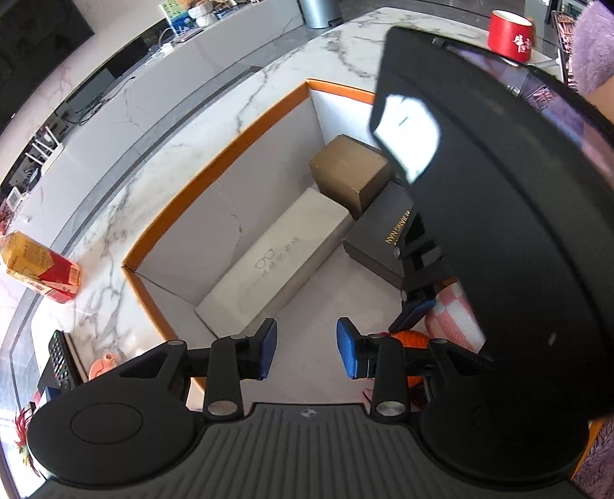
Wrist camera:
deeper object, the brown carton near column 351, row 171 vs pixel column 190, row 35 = pixel column 190, row 35
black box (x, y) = column 388, row 234
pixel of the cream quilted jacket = not visible
